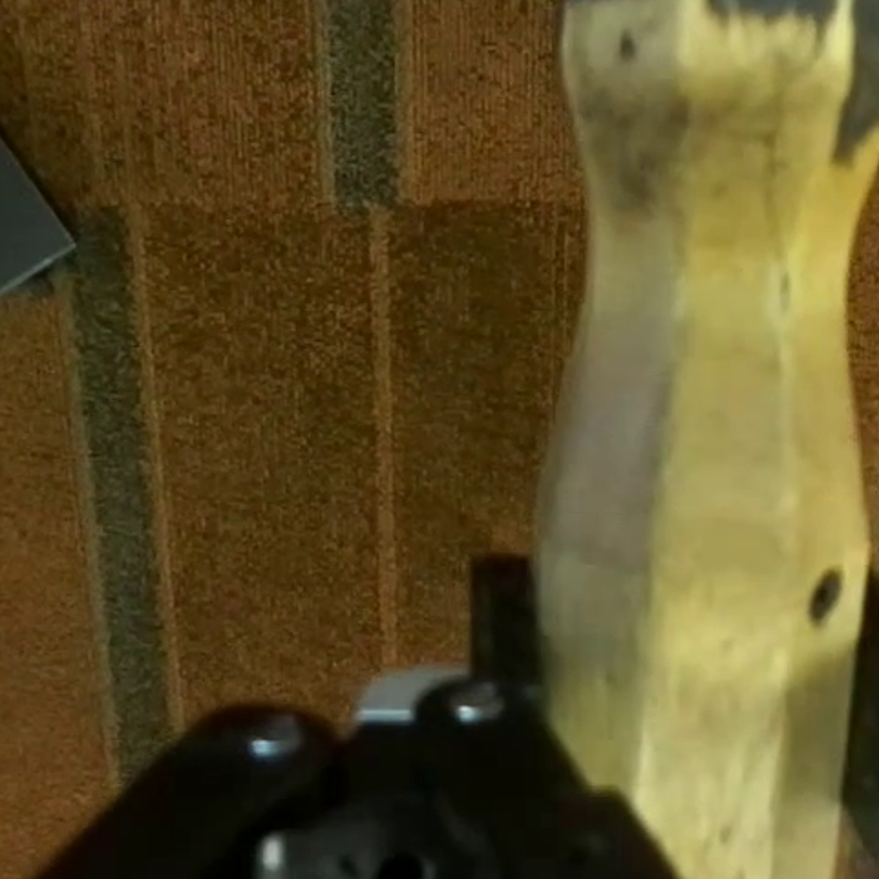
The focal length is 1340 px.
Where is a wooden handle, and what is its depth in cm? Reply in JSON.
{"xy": [739, 28], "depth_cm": 11.3}
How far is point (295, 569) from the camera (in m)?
1.071
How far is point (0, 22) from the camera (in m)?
0.922
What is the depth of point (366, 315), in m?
0.999
